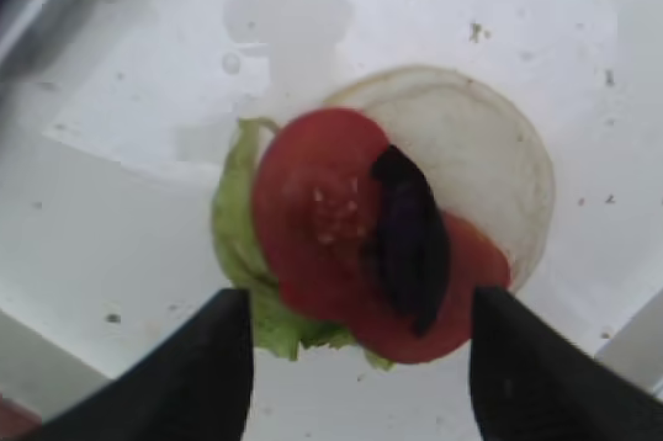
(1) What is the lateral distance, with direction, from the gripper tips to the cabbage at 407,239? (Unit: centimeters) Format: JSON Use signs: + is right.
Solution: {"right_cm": 1.3}
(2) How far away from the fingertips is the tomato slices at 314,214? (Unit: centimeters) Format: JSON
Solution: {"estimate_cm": 6.1}
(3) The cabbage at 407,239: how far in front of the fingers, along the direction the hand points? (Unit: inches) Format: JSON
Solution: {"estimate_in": 2.0}
